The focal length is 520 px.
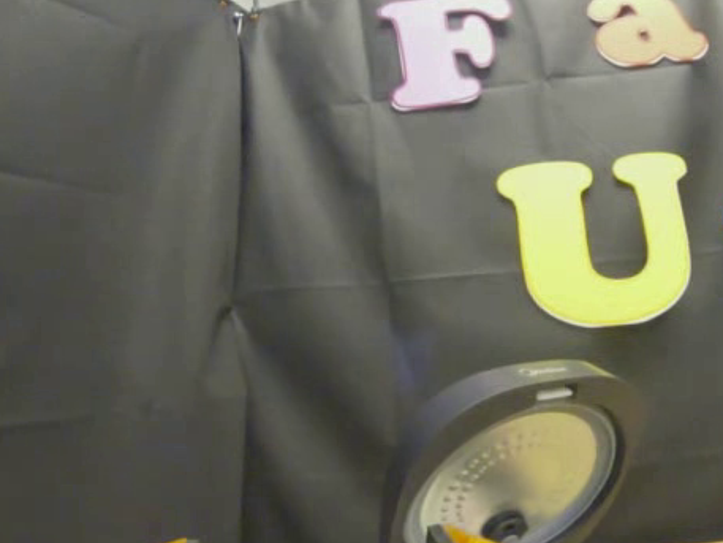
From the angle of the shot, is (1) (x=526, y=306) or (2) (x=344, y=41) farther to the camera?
(2) (x=344, y=41)

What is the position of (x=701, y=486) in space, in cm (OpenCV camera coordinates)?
(59.1, 40.4, 64.3)

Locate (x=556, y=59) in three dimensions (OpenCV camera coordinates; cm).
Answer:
(41.0, -49.4, 90.7)

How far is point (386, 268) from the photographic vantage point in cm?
94.1

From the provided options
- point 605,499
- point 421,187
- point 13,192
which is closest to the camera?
point 605,499

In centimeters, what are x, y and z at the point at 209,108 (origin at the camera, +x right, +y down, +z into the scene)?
(-33.9, -42.5, 106.0)

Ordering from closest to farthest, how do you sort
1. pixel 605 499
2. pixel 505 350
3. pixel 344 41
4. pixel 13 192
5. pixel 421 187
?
pixel 605 499
pixel 13 192
pixel 505 350
pixel 421 187
pixel 344 41

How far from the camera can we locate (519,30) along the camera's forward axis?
0.952m

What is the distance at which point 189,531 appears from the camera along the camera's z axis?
75.5cm

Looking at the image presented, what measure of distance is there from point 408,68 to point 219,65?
0.472 metres

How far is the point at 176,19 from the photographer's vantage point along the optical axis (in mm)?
1013

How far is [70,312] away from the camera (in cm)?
67.5

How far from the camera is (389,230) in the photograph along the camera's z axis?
95.7 centimetres

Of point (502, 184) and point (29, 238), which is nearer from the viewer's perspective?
point (29, 238)

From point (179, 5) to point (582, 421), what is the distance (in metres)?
1.270

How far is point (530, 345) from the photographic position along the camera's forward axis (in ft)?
2.654

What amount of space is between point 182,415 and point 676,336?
2.834ft

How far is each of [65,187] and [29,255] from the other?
150 millimetres

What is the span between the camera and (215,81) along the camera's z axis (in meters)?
1.102

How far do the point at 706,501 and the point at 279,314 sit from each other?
91.3 centimetres

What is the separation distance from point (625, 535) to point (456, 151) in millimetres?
864

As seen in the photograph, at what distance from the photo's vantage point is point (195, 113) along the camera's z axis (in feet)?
3.332

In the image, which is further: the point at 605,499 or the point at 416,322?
the point at 416,322
